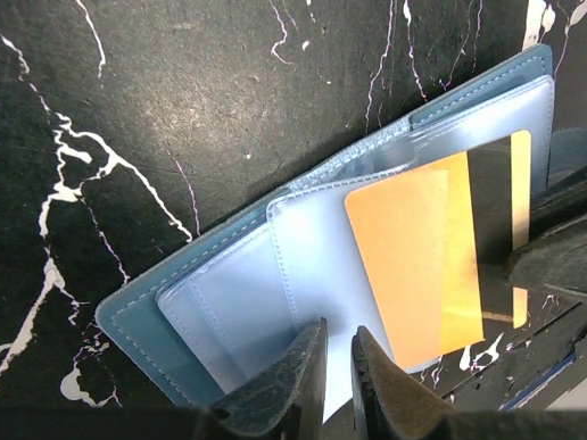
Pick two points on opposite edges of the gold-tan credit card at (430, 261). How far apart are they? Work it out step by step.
Actual size ≈ 5.3 cm
Edges: (369, 283), (527, 228)
Apparent size = √((527 − 369)² + (283 − 228)²) = 167 px
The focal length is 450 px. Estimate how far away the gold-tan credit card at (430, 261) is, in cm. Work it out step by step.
Depth = focal length × actual size ÷ apparent size = 450 × 5.3 ÷ 167 = 14.3 cm
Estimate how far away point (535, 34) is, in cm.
15.4
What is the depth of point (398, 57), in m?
0.12
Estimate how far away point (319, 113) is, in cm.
11.7
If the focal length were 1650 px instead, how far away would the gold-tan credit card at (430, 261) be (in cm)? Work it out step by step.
Depth = focal length × actual size ÷ apparent size = 1650 × 5.3 ÷ 167 = 52.4 cm
